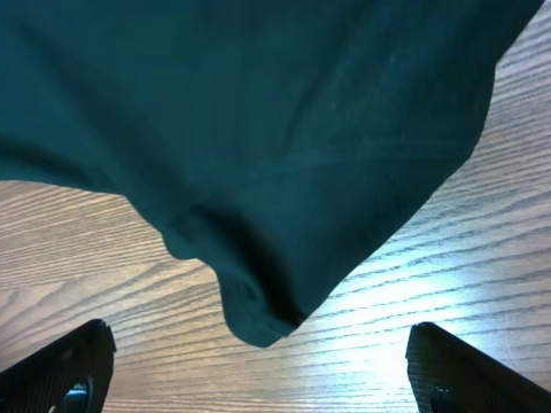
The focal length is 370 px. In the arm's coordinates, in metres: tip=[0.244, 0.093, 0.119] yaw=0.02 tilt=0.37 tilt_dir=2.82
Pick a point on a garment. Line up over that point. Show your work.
Garment: pixel (277, 118)
Spot straight below the gripper: (336, 206)
Gap right in the picture ≈ -0.034 m
Gap up in the picture ≈ 0.046 m
Picture right, in the arm's axes = (cos(yaw), sin(yaw)) = (cos(0.02), sin(0.02)) = (1.000, 0.020)
Picture up, in the arm's axes = (-sin(yaw), cos(yaw)) = (-0.020, 1.000)
Move = gap right × picture right + gap up × picture up = -0.034 × (1.000, 0.020) + 0.046 × (-0.020, 1.000) = (-0.035, 0.045) m
Goal = tip + move = (0.244, 0.093) + (-0.035, 0.045) = (0.209, 0.138) m
Distance to move = √((-0.035)² + 0.045²) = 0.057 m
Lined up already (within 0.02 m)? 0.057 ≥ 0.02, so no
